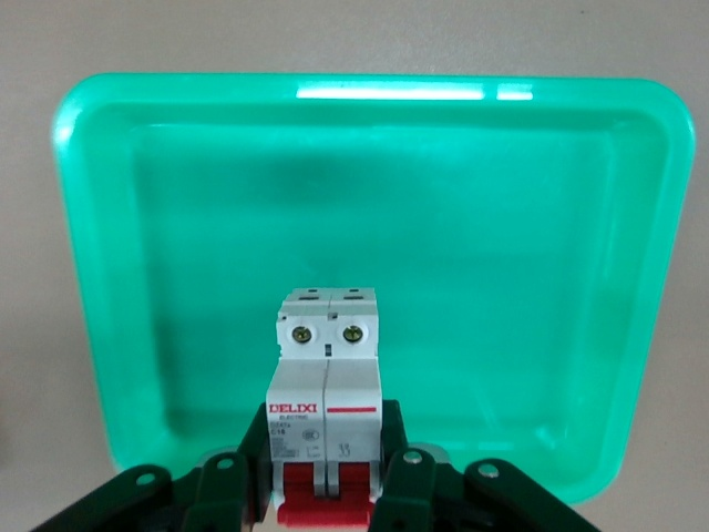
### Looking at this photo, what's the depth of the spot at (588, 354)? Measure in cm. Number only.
27.8

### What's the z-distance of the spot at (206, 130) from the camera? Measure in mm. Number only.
249

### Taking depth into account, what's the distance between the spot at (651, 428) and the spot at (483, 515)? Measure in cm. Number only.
27.4

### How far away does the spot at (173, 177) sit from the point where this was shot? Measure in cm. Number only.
25.6

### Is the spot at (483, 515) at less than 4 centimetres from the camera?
Nope

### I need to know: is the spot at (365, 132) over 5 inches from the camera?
Yep

